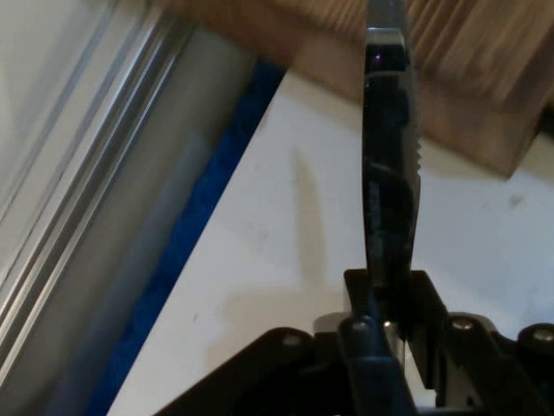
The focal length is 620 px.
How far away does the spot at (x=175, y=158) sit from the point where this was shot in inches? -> 27.1
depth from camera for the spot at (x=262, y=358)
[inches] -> 5.0
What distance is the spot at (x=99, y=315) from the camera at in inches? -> 30.9
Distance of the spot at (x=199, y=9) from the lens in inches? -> 17.3
